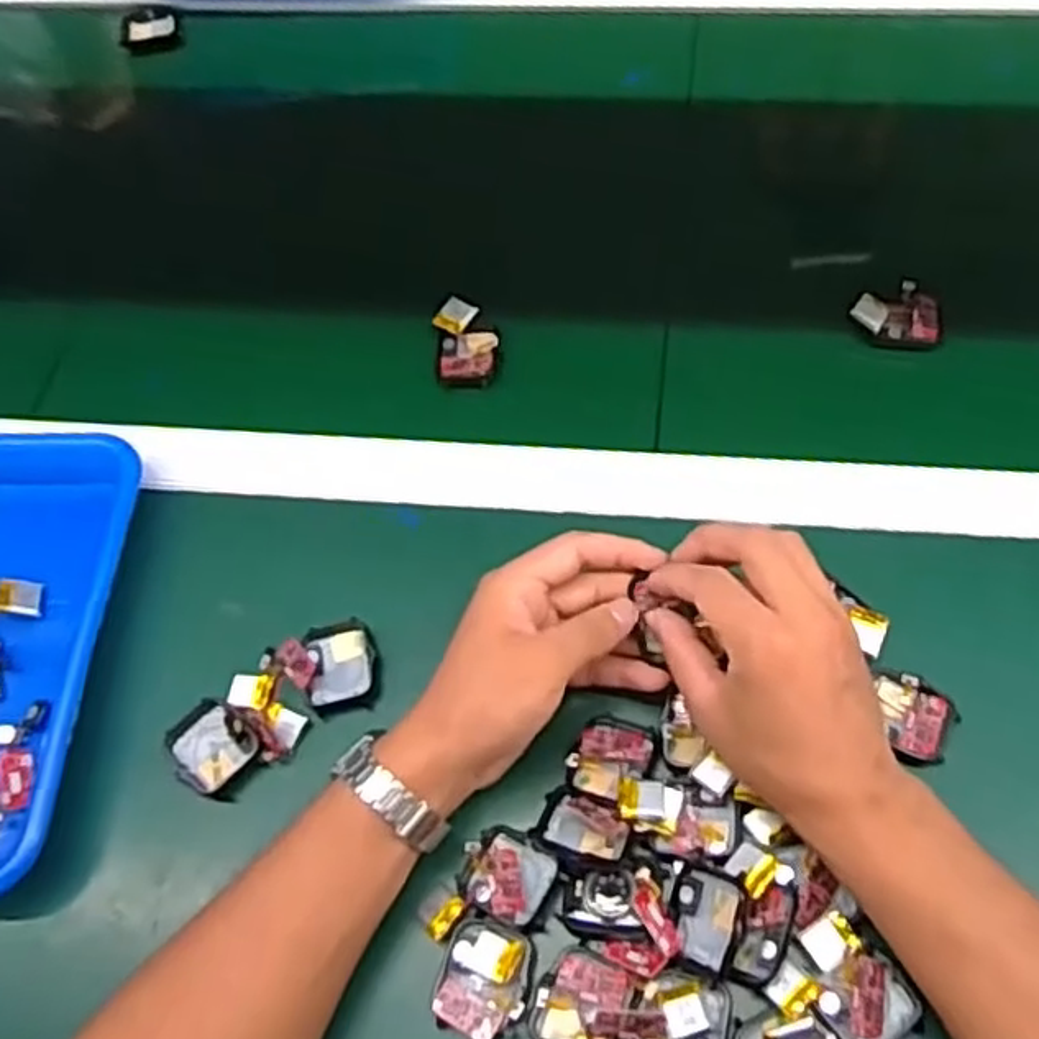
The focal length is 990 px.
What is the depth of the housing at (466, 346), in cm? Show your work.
Endpoints: (457, 295), (457, 387)
Real size ~ 5.6 cm
Size in the image = 387 - 295 = 92 px
Distance = focal length * real size / size in the image = 990 * 5.6 / 92 = 60.3 cm
